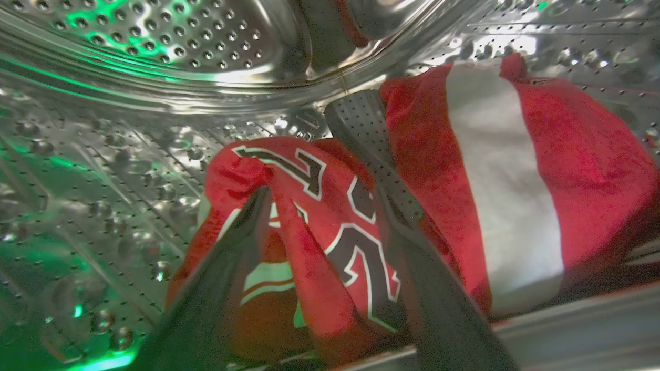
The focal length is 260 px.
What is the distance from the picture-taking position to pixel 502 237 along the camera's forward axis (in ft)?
0.49

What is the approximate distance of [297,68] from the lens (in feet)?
1.04

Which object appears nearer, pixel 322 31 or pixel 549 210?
pixel 549 210

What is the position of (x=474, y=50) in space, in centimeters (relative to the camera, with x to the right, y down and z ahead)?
(15.8, -14.8, 27.7)

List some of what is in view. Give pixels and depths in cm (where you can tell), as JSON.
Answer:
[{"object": "steel drum", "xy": [150, 48]}, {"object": "striped garment", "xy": [581, 168], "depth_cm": 14.7}, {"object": "numbered jersey", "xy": [319, 268]}]

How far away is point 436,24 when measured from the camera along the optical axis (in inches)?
11.47

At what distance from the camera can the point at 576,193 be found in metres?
0.14

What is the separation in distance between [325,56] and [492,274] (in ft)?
0.93

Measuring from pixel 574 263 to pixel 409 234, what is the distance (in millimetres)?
123

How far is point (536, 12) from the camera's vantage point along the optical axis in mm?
244

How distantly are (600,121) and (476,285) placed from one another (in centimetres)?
13.0

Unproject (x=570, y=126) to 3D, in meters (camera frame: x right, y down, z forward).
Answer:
(0.146, -0.036, 0.153)

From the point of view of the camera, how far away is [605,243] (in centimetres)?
13.1

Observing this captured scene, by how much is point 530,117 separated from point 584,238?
7.8 centimetres

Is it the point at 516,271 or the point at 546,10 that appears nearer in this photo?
the point at 516,271

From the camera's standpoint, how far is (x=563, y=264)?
13.7 cm

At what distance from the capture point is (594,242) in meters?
0.13

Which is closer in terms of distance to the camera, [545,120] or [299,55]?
[545,120]
